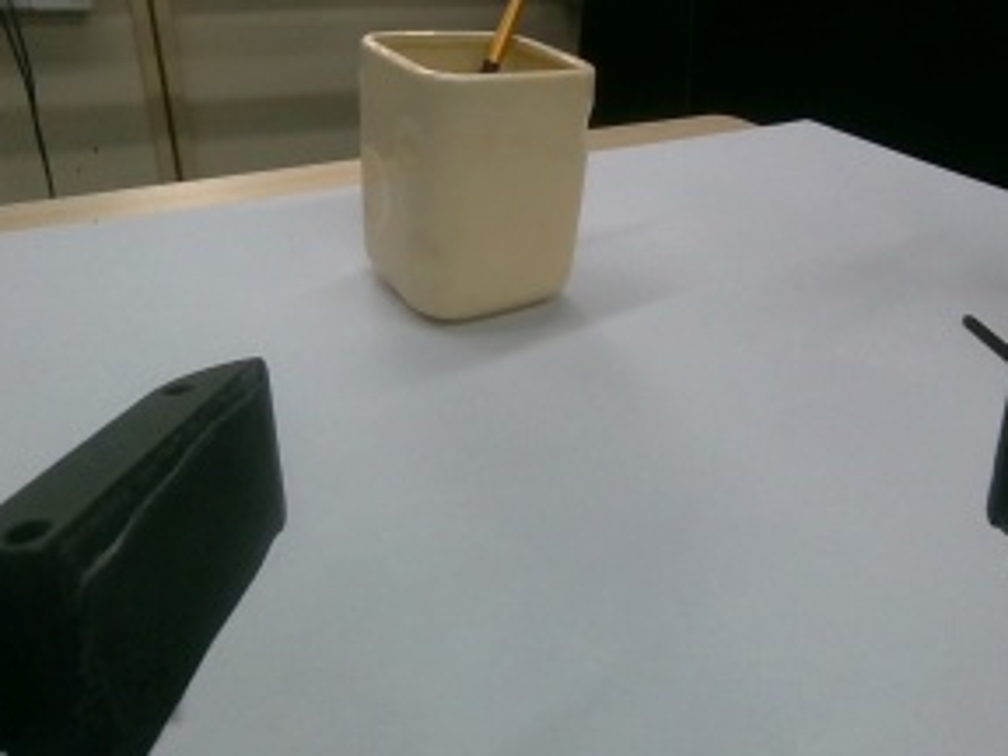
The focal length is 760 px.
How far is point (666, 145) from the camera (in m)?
0.598
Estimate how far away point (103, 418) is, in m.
0.259
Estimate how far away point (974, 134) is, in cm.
112.3
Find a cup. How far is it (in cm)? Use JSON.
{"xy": [477, 169], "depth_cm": 29.4}
